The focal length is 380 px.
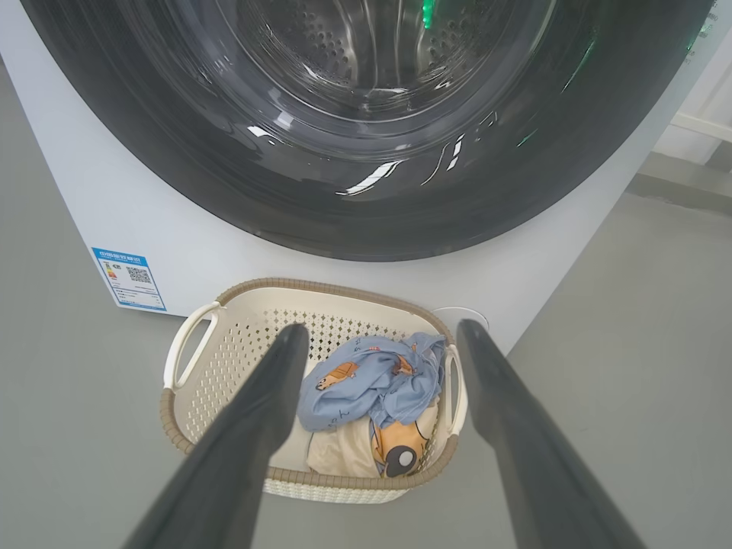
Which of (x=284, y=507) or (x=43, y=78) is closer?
(x=43, y=78)

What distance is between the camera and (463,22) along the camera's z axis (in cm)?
29.4

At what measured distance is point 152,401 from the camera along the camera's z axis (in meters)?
0.48

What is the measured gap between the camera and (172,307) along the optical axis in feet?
1.77

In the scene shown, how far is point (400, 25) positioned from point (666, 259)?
0.86 metres

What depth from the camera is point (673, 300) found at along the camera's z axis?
732 millimetres

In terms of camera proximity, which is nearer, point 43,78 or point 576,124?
point 576,124

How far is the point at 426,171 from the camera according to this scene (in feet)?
1.08

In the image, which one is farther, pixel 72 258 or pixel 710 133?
pixel 710 133

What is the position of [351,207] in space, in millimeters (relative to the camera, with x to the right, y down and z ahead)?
(-13, -61, 346)

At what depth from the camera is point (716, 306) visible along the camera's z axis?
737 millimetres

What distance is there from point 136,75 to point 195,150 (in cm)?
6.6

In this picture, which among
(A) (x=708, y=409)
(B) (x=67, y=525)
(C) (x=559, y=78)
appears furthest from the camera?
(A) (x=708, y=409)

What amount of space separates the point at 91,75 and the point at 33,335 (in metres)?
0.41

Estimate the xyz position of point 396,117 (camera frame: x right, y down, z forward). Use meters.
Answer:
(0.029, -0.147, 0.349)

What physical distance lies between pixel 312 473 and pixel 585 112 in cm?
36.7

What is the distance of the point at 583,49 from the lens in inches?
9.51

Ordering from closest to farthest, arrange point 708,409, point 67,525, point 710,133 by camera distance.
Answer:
1. point 67,525
2. point 708,409
3. point 710,133

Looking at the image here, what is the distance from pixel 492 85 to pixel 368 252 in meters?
0.18

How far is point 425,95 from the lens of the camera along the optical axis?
33.7 cm

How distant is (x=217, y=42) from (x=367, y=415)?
378 millimetres

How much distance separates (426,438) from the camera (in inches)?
15.11

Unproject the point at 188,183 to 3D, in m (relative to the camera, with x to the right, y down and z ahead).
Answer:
(-0.157, -0.081, 0.343)
